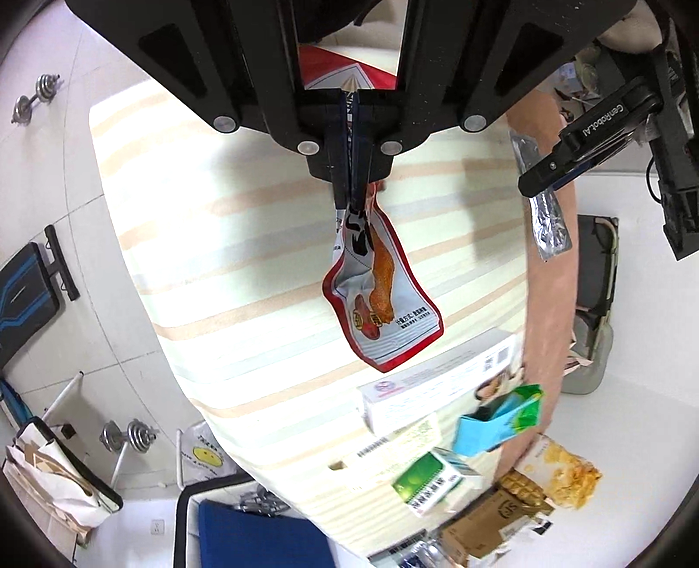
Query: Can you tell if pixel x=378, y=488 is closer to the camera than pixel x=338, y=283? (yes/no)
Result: No
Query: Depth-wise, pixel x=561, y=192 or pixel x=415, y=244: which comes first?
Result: Pixel x=415, y=244
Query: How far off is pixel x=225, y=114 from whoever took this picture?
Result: Approx. 0.060 metres
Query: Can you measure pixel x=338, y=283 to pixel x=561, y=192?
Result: Approx. 0.477 metres
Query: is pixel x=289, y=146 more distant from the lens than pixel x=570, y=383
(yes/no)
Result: No
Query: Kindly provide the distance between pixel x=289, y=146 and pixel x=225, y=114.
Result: Approx. 0.023 metres
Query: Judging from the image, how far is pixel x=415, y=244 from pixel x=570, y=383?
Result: Approx. 1.289 metres
